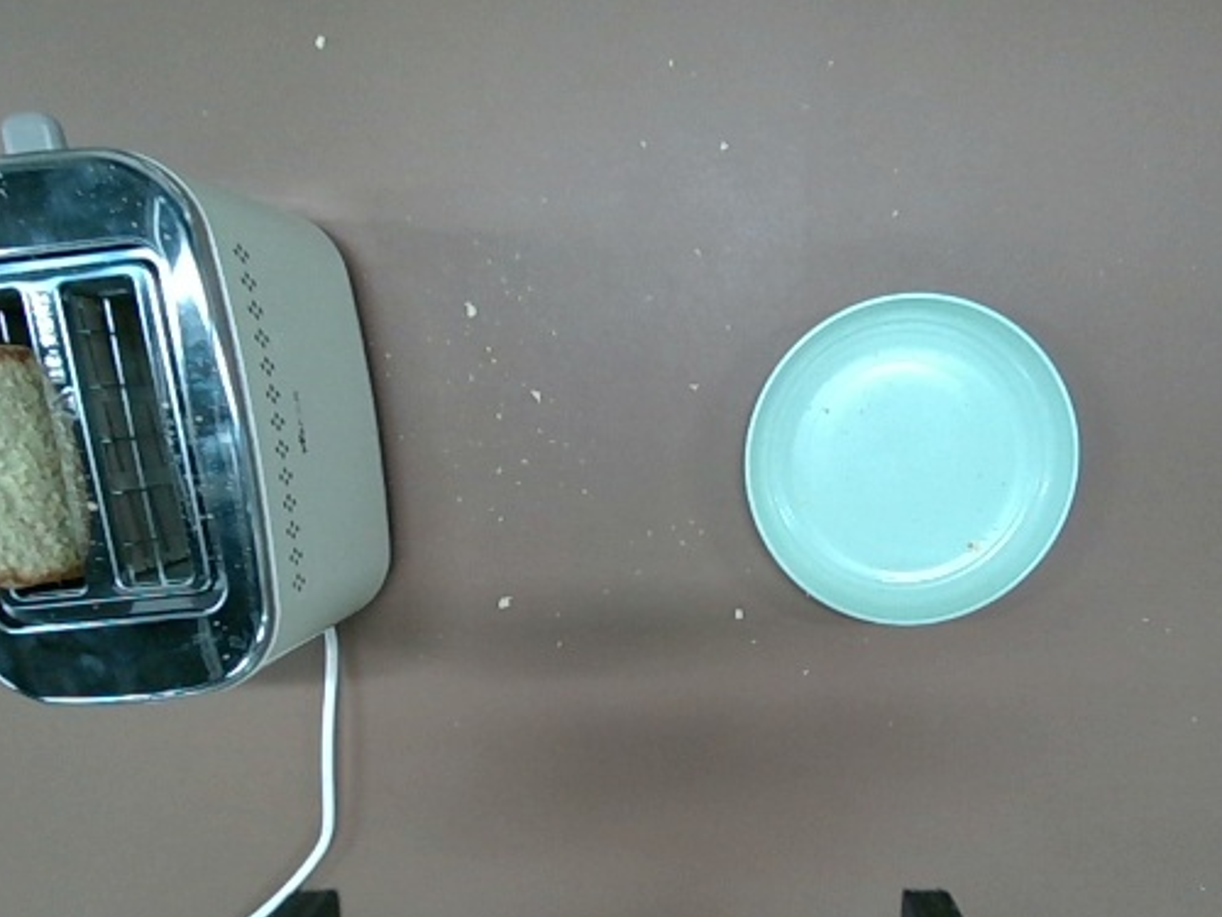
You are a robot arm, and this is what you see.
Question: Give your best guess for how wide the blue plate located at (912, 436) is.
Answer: The blue plate located at (912, 436) measures 19.6 centimeters across.

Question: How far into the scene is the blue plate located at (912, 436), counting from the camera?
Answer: From the lens, the blue plate located at (912, 436) is about 57.8 centimeters away.

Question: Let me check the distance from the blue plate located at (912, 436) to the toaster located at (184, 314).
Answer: The distance separating the blue plate located at (912, 436) and the toaster located at (184, 314) is roughly 39.6 centimeters.

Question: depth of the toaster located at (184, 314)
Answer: The distance from the camera to the toaster located at (184, 314) is 41.1 centimeters.

